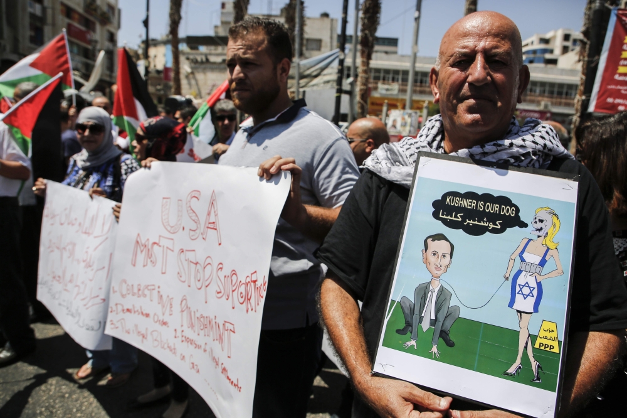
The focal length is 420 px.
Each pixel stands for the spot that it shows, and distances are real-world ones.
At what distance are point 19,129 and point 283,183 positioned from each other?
2754 mm

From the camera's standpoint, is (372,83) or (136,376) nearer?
(136,376)

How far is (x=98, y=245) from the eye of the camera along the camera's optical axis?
268 cm

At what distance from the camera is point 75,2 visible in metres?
44.3

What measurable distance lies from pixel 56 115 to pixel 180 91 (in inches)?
865

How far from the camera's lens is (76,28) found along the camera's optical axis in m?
43.5

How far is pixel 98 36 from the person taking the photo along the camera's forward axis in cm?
5344

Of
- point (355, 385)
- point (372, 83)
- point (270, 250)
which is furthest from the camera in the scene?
point (372, 83)

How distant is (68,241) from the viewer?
9.52 feet

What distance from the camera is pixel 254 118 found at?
2.16 metres

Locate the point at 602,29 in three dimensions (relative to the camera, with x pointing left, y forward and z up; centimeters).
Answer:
(-320, 463, 198)

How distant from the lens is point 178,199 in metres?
2.05

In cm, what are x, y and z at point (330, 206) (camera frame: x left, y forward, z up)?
(-7, 185, 1)

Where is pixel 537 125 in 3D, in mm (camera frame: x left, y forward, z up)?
(-653, 1220, 244)

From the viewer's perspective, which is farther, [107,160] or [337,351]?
[107,160]

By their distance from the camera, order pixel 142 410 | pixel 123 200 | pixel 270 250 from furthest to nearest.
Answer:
pixel 142 410, pixel 123 200, pixel 270 250

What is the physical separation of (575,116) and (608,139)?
7.94 m

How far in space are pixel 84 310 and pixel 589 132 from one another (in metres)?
3.01

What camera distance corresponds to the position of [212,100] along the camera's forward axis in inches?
191

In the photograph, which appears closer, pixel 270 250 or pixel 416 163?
pixel 416 163

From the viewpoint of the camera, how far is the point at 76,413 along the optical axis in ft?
9.26

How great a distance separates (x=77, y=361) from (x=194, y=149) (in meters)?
2.06

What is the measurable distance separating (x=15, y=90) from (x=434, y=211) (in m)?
4.41
